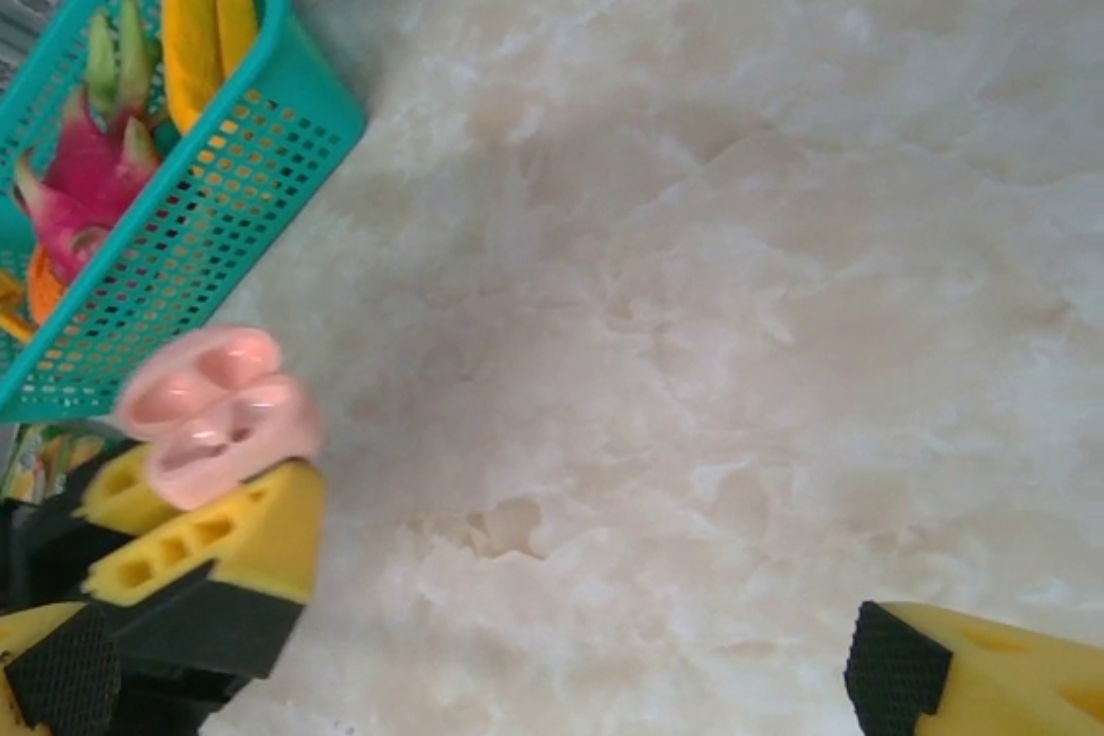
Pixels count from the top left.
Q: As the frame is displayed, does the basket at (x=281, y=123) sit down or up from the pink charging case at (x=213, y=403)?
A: up
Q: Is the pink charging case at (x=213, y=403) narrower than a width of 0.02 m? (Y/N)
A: N
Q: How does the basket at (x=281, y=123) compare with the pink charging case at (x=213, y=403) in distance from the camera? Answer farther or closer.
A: farther
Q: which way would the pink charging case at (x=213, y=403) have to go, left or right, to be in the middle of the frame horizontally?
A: right
